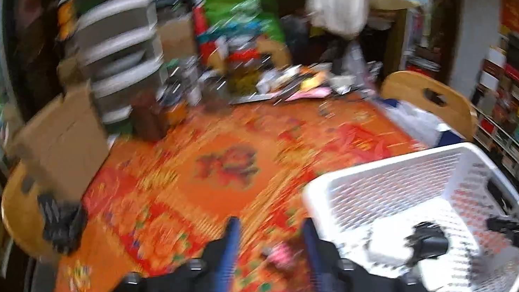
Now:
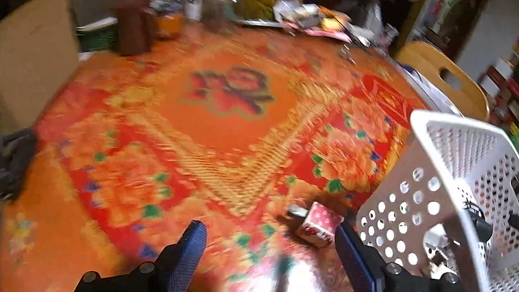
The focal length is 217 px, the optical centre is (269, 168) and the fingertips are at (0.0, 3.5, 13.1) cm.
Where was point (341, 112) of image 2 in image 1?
[314, 170]
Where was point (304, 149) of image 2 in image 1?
[282, 206]
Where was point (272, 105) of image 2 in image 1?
[258, 175]
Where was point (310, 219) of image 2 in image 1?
[281, 256]
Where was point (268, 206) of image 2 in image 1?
[254, 249]
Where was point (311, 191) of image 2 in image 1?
[286, 236]
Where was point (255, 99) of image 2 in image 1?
[245, 172]
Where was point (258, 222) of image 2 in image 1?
[247, 260]
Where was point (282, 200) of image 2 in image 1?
[264, 244]
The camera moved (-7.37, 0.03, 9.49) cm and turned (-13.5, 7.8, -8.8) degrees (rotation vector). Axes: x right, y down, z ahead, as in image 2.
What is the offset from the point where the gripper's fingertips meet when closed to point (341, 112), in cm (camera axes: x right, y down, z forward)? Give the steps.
Same point in image 1: (314, 170)
Lens distortion: too large to triangulate
Depth by eye ≈ 31.1 cm
Right of the camera ≈ 11.0 cm
Down from the camera ≈ -8.4 cm
From the fingertips = (right, down, depth) − fingertips = (11.0, -8.4, 31.1) − (0.0, 3.5, 13.1) = (11.0, -11.9, 18.0) cm
Between the fingers? no
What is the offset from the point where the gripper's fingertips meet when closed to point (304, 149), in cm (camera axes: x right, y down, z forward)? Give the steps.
Same point in image 1: (282, 206)
Lens distortion: small
With the camera's turn undone = (282, 206) rotated by (13.5, -7.8, 8.8) degrees = (250, 154)
Disparity in x = 250 − 304 = -54 px
Pixels from centre = 250 − 269 = -19 px
Depth = (focal length × move right − pixels from centre × move ahead) / disparity = (217 × (-7.37) − (-19) × 9.49) / (-54) = (-1599.29 − (-180.31)) / (-54) = -1418.98 / (-54) = 26.3 cm
Right of the camera ≈ 4.4 cm
Down from the camera ≈ -2.3 cm
From the fingertips = (right, down, depth) − fingertips = (4.4, -2.3, 26.3) − (0.0, 3.5, 13.1) = (4.4, -5.8, 13.2) cm
Between the fingers? no
